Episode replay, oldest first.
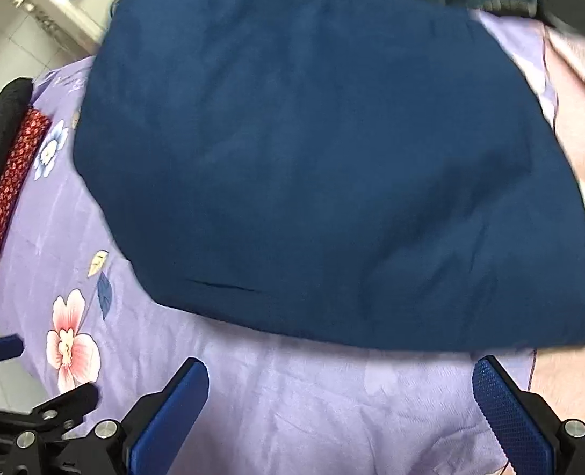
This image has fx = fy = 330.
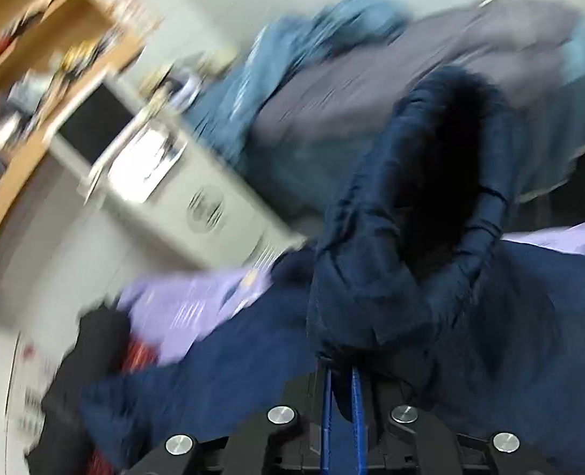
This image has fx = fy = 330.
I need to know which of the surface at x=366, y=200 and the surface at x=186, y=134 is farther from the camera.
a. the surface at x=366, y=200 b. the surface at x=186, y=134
b
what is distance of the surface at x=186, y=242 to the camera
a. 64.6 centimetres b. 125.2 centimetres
b
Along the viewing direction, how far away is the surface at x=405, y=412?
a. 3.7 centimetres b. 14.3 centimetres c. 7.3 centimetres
c
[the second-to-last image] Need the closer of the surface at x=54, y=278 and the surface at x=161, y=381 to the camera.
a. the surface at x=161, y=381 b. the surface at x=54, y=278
a
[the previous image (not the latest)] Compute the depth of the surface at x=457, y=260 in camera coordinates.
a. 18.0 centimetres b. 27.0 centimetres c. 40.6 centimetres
a
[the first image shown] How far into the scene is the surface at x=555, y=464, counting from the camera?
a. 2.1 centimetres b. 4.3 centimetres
b
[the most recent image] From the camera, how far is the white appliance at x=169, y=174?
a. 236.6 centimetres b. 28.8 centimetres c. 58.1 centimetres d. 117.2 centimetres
d
